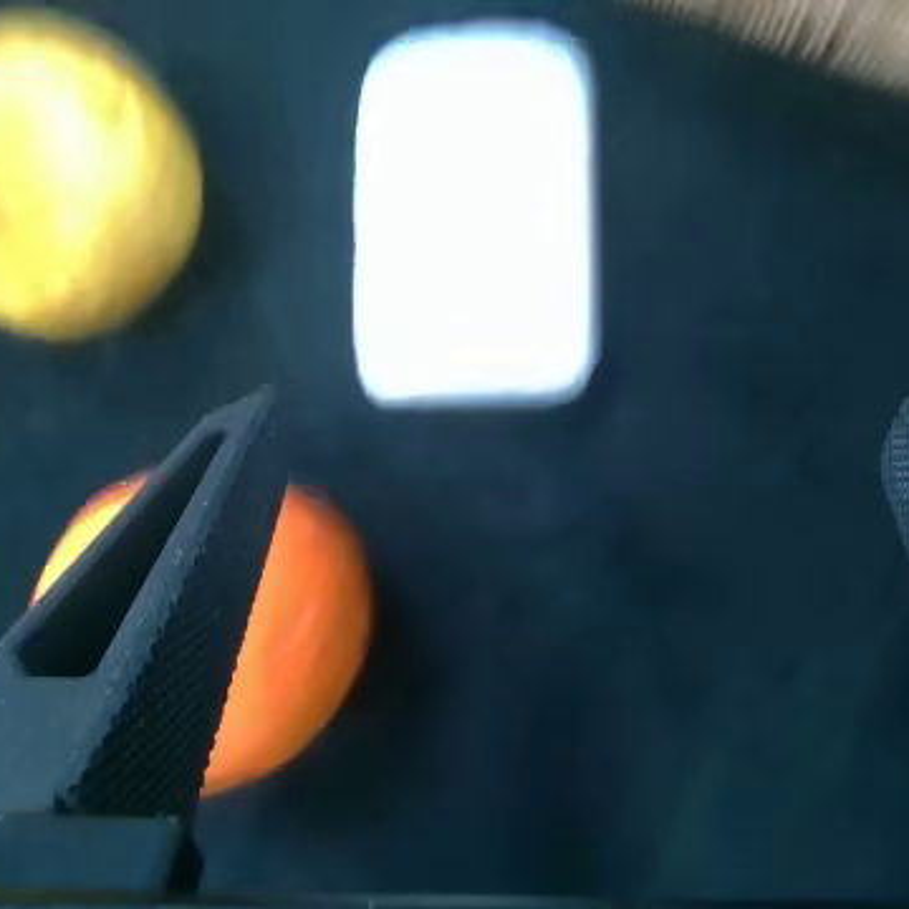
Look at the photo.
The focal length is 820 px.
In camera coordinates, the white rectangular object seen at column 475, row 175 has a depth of 20 cm.
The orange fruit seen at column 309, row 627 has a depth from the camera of 18 cm.
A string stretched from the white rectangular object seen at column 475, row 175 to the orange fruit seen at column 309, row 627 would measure 11 cm.
